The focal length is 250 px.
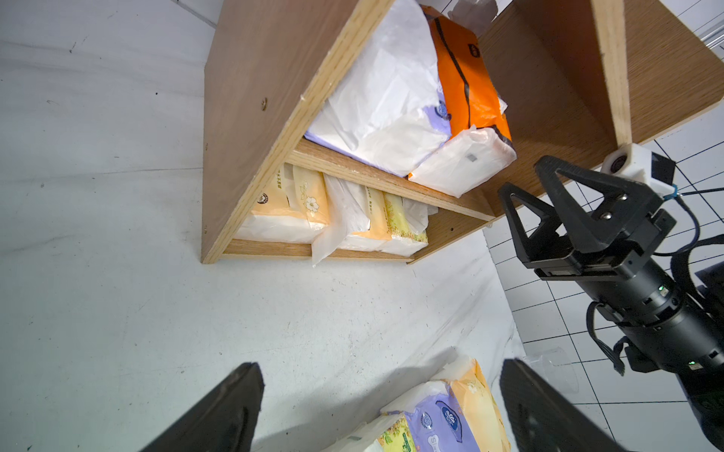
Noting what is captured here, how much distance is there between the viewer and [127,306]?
0.198 m

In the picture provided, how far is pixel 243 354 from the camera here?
236 mm

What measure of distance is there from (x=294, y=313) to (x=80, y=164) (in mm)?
224

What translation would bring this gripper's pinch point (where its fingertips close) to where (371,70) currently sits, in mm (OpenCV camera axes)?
(0, -113, 13)

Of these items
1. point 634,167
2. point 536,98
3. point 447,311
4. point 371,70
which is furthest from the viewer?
point 447,311

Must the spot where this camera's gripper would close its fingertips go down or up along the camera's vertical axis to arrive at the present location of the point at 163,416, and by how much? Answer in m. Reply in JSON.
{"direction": "down", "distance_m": 0.080}

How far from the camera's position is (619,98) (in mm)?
183

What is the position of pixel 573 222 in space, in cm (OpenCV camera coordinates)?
(14.8, -0.3, 18.6)

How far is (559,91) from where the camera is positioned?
31.8cm

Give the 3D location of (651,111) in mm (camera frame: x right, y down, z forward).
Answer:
(284, -110, 257)

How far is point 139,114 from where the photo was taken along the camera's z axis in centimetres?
26.2

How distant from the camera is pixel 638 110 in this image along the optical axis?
26.5cm

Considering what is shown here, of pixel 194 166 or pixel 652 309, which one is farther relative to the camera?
pixel 194 166

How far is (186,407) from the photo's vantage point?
197 millimetres

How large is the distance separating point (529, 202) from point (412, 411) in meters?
0.239

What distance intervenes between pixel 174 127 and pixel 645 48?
0.513 metres

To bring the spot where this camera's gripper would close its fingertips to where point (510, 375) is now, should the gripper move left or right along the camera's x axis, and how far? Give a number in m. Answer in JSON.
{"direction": "right", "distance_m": 0.046}

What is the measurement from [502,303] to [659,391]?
0.320 meters

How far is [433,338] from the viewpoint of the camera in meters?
0.430

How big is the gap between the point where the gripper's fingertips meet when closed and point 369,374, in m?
0.255

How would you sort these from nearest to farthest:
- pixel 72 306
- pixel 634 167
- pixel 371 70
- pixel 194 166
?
pixel 371 70 → pixel 72 306 → pixel 634 167 → pixel 194 166

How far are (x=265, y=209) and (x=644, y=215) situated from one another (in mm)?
290

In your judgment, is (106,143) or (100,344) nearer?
(100,344)

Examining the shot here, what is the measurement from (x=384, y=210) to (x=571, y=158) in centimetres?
23.5

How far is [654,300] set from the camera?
7.10 inches

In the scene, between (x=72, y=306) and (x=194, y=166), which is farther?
(x=194, y=166)

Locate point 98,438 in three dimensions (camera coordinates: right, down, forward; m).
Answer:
(-0.177, 0.128, 0.163)
